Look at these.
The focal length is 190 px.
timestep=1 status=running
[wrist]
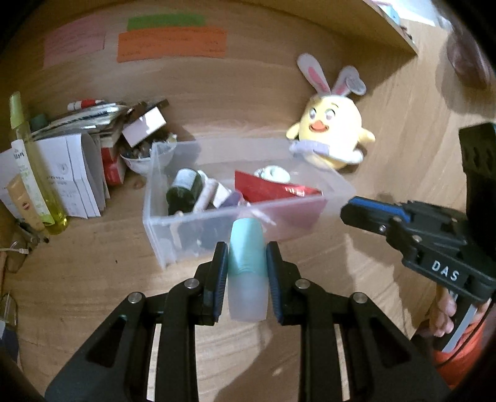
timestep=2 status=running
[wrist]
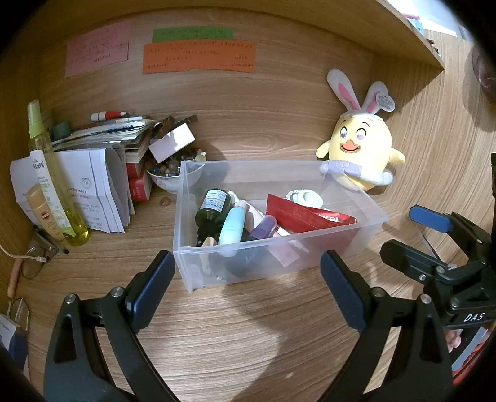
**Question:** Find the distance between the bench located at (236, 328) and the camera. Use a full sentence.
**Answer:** The camera's distance to the bench located at (236, 328) comes out to 161 millimetres.

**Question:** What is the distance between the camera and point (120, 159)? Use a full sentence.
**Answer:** Point (120, 159) has a depth from the camera of 220 millimetres.

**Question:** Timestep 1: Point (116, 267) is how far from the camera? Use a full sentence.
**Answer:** The image puts point (116, 267) at a depth of 177 millimetres.

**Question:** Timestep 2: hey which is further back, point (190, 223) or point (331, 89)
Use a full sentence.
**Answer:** Comparing how far point (190, 223) and point (331, 89) are from the camera, the farther is point (331, 89).

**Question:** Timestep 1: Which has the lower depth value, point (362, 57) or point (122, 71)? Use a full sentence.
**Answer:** Measured from the camera, the closer of point (362, 57) and point (122, 71) is point (122, 71).

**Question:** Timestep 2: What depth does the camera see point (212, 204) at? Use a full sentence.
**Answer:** Point (212, 204) is at a depth of 241 millimetres.

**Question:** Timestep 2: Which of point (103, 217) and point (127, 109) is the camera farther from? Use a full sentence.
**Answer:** Of the two, point (103, 217) and point (127, 109), the farther is point (127, 109).

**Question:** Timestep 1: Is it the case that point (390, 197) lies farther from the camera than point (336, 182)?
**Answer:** Yes.

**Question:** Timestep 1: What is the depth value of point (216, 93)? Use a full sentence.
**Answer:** As far as I can tell, point (216, 93) is 342 millimetres from the camera.

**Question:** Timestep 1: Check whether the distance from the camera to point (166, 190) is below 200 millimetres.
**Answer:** No.

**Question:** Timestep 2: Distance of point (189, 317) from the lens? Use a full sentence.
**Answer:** The image puts point (189, 317) at a depth of 164 millimetres.

